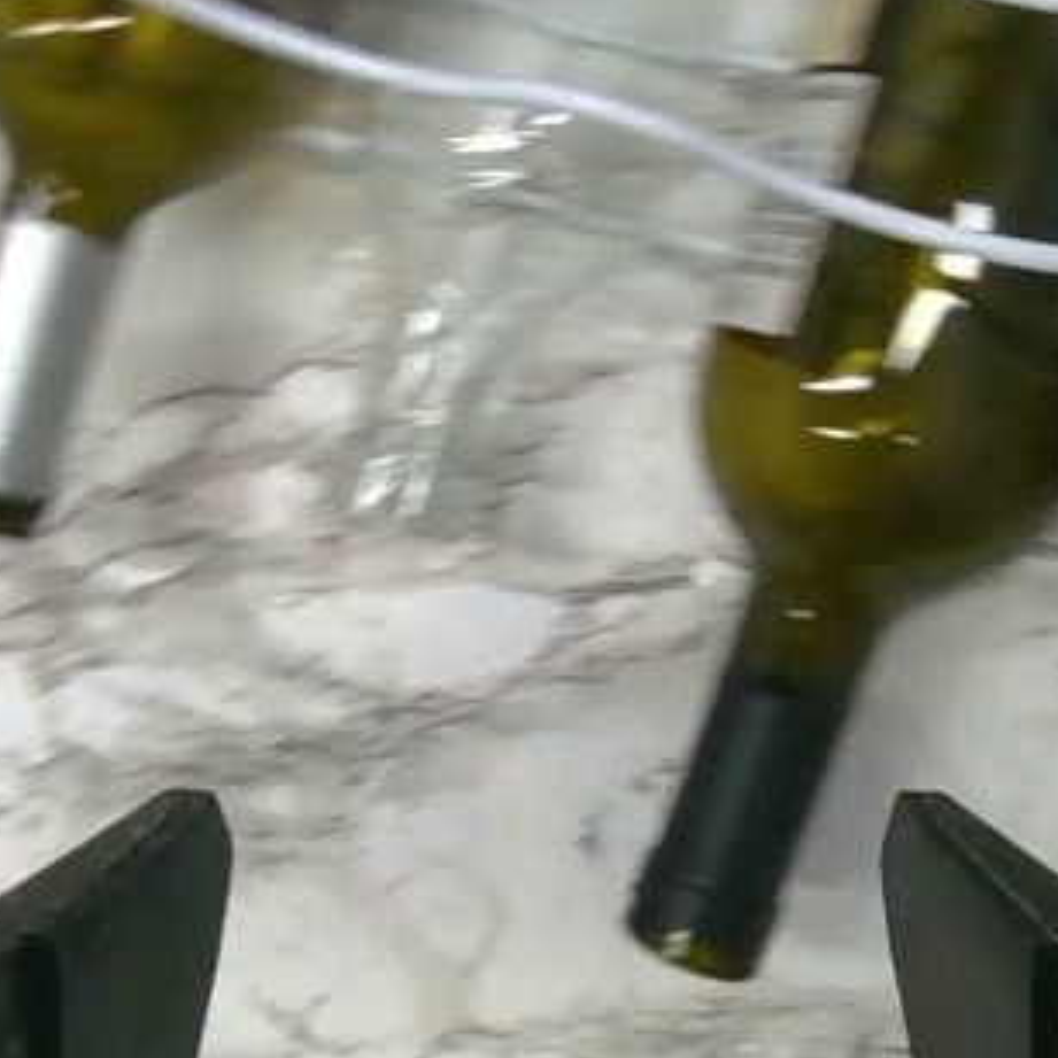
The black cap at [701, 914], as compared with the wine bottle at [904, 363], is found further to the left in the image.
The black cap at [701, 914] is the target; the vertical direction the wine bottle needs to travel in the image is down.
